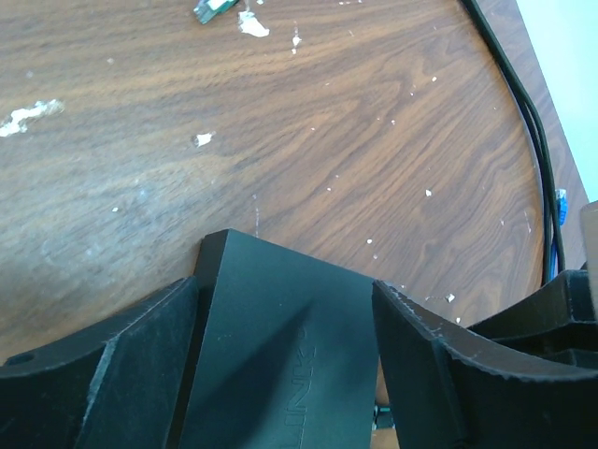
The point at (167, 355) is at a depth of 4.5 inches.
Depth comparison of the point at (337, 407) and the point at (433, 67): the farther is the point at (433, 67).
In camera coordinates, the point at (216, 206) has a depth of 6.9 inches.
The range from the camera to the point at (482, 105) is 14.5 inches.
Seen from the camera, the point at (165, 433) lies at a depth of 4.4 inches.
